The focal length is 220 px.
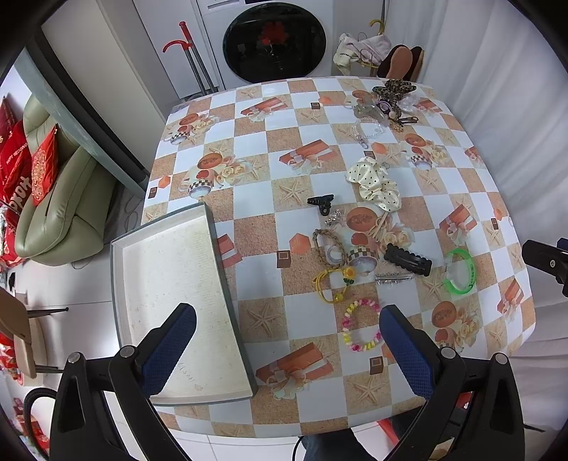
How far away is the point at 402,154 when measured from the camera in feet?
1.192

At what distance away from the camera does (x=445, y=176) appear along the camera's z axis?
13.45 inches

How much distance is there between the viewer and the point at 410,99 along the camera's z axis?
396 millimetres

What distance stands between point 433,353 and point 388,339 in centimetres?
3.1

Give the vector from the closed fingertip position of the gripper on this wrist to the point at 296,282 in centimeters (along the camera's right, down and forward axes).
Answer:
(1.4, 2.1, 17.3)

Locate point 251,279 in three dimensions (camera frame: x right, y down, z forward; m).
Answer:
(-0.051, 0.054, 0.310)

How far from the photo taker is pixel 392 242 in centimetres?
31.0

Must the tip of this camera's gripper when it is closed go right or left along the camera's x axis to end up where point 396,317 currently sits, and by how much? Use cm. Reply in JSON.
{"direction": "right", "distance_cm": 5.2}

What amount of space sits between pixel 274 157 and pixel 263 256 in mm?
185

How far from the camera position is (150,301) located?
0.302m

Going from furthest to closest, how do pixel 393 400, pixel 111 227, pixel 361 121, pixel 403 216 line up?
pixel 111 227
pixel 361 121
pixel 403 216
pixel 393 400

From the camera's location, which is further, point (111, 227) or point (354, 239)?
point (111, 227)

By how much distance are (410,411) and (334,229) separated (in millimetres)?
315

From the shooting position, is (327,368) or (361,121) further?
(361,121)

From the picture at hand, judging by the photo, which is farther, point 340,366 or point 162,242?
point 162,242

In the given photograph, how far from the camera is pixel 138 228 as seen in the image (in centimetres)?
31.7

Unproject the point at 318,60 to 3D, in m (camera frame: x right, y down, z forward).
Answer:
(0.163, -0.927, 0.823)

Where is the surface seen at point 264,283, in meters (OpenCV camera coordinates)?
(-0.032, 0.058, 0.307)

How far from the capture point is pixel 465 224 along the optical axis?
307mm

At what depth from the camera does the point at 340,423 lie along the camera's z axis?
224 mm

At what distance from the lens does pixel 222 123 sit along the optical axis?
423 millimetres

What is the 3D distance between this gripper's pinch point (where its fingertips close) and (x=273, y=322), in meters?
0.174

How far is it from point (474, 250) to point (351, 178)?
0.267 m

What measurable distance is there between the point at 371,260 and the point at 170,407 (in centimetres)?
40.0

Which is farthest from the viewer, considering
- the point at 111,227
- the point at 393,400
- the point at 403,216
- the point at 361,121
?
the point at 111,227

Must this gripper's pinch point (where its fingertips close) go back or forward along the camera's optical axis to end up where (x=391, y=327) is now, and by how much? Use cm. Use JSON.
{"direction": "back", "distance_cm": 3.9}

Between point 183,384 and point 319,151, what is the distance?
45.8cm
